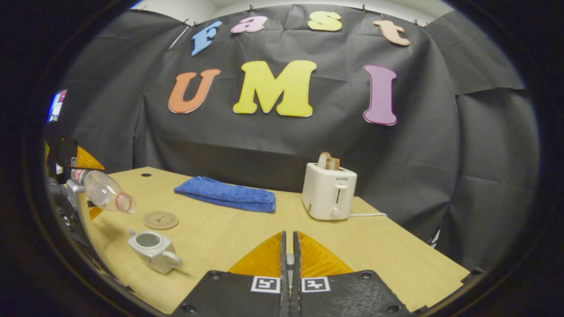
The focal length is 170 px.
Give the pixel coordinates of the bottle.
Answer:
(104,197)

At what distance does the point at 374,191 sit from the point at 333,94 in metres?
0.486

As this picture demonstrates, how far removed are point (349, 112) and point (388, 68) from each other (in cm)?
32.9

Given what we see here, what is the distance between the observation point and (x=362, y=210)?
52.7 centimetres

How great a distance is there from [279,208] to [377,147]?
0.453 metres

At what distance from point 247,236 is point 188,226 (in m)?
0.146

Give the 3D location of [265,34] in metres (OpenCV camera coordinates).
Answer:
(-0.102, -0.760, 0.657)

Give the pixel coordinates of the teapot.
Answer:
(154, 248)

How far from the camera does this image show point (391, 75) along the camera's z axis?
508mm

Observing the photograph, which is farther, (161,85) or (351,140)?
(161,85)

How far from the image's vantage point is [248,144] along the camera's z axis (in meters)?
0.676

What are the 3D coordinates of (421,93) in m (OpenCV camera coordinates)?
(0.612, -0.332, 0.481)

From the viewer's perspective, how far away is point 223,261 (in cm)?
22.7

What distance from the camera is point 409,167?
0.536 m

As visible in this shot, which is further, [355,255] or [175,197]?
[175,197]

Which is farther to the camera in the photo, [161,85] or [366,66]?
[161,85]

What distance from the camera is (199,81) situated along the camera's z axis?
0.710m

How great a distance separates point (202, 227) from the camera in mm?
330

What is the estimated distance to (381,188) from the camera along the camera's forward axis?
589mm
